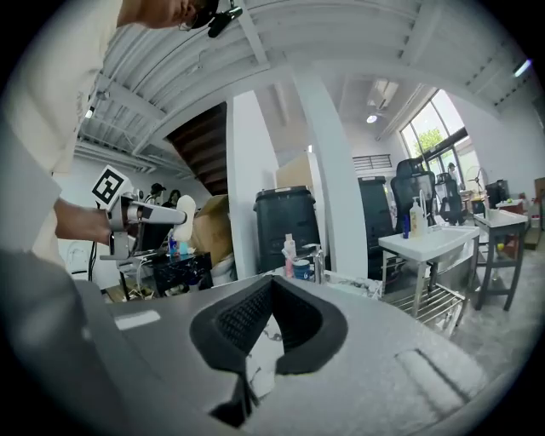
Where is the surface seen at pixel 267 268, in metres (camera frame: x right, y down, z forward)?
(-0.040, 0.481, 1.083)

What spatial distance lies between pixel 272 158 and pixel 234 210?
2321 mm

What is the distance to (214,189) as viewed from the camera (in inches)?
110.32

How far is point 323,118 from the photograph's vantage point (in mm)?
768

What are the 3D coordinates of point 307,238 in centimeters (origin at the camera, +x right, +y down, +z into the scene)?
(30.1, 20.4, 106.3)

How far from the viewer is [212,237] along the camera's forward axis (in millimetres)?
1119

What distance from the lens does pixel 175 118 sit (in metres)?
1.294

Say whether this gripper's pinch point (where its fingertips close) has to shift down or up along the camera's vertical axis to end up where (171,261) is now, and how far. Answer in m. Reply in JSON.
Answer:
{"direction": "down", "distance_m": 0.248}

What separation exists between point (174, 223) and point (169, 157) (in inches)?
129.72

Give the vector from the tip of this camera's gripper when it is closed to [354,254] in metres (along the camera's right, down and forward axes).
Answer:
(0.522, 0.199, 0.603)

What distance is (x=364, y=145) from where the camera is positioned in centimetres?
462.9

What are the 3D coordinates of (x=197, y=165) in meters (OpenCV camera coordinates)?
(-1.503, -0.981, 2.314)

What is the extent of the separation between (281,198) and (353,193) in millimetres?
572

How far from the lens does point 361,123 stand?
180.10 inches

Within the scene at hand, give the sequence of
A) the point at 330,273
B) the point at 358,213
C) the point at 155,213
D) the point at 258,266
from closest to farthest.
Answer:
1. the point at 155,213
2. the point at 330,273
3. the point at 358,213
4. the point at 258,266

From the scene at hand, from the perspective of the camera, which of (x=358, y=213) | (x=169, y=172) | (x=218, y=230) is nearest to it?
(x=358, y=213)

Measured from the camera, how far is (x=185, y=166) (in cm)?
282.3

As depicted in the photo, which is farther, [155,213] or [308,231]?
[308,231]

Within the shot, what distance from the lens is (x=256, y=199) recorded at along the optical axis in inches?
45.43

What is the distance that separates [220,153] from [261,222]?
1.661m

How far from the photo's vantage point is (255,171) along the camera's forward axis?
171.0cm

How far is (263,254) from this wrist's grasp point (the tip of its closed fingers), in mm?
1065

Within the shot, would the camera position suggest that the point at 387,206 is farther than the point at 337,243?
Yes

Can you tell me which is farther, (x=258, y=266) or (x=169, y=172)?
(x=169, y=172)

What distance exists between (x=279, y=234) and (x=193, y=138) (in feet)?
7.228

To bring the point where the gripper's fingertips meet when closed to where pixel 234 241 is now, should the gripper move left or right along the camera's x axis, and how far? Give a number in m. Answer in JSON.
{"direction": "left", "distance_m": 0.342}

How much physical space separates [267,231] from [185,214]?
0.906m
